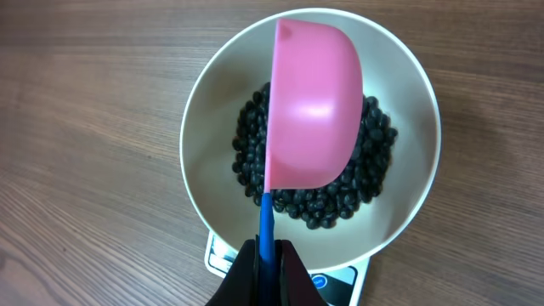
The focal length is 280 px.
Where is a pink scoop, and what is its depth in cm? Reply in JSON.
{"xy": [316, 89], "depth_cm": 10.0}
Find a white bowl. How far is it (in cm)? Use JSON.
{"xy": [235, 75], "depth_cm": 22.2}
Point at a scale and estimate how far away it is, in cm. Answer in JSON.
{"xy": [338, 283], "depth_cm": 23.3}
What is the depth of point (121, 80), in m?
0.380
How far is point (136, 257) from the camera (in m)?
0.339
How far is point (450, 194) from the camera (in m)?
0.226
